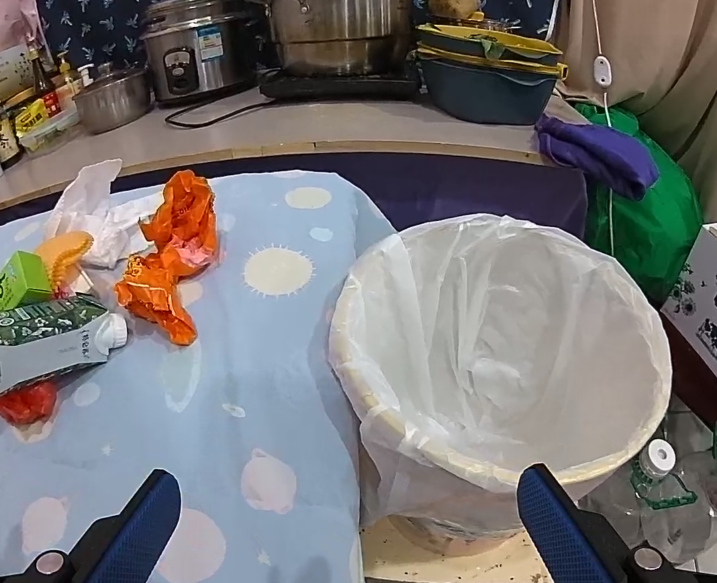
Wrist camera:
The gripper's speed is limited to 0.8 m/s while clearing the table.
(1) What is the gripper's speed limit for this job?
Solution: The gripper's speed limit is 0.8 m/s.
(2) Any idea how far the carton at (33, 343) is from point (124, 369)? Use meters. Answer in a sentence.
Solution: It comes to 0.079 m.
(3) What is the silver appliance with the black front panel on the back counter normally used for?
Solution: It is normally used for cooking rice.
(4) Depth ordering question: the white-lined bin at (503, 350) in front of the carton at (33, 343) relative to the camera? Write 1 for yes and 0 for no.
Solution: 0
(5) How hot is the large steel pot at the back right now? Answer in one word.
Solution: Unknown
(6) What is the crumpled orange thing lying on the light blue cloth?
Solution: A crumpled plastic wrapper or bag
